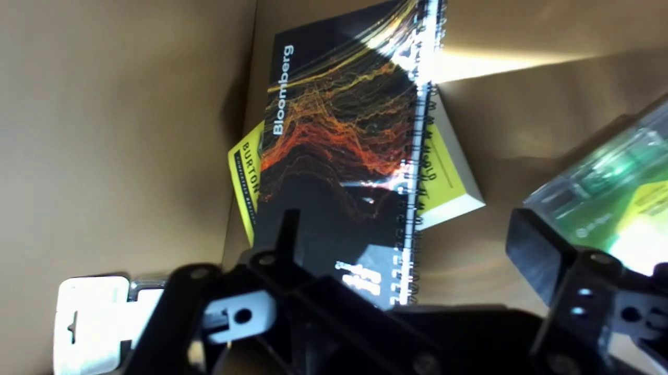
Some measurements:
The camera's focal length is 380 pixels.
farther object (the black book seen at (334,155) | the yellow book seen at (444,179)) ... the black book
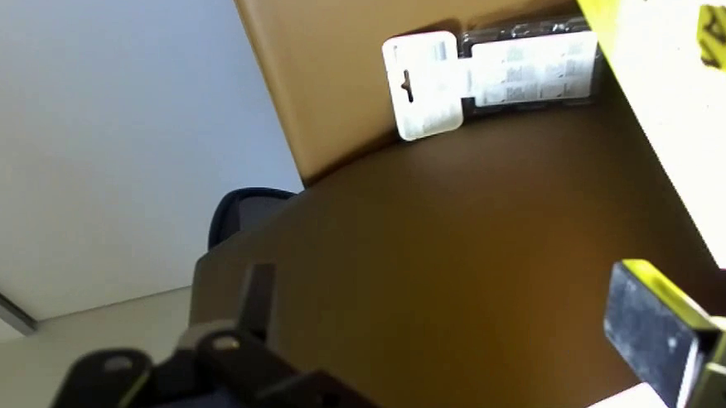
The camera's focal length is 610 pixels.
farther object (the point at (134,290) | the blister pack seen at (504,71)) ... the point at (134,290)
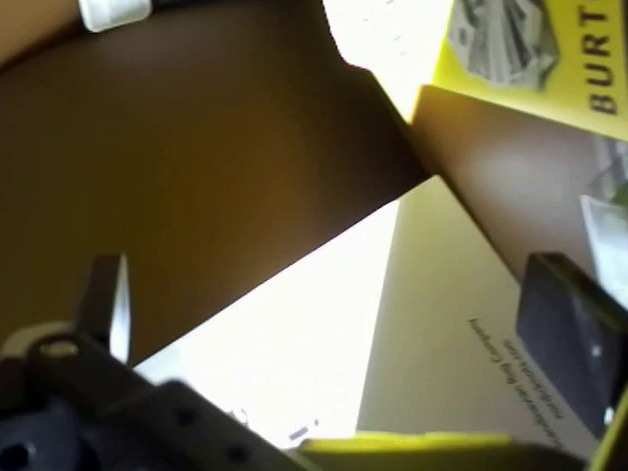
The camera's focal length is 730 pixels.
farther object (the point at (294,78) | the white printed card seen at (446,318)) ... the point at (294,78)
